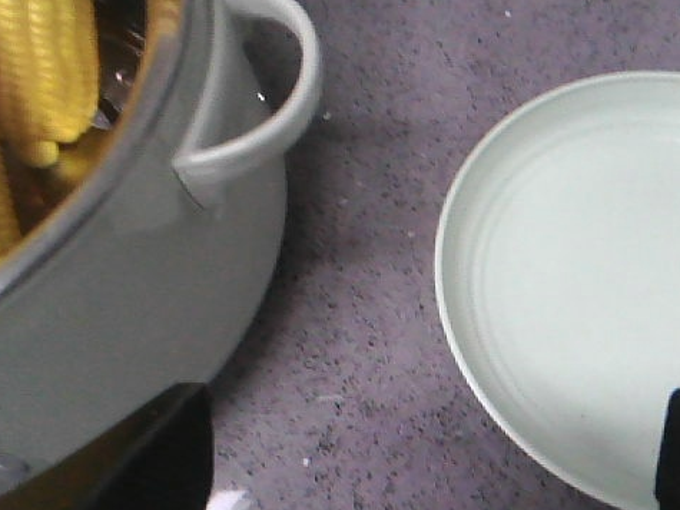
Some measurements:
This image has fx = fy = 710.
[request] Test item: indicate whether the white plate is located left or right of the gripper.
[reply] right
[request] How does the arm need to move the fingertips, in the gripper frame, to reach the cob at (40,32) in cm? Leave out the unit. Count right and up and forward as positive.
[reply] -13.8, +5.7, +16.0
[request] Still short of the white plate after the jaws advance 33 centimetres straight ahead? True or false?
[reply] False
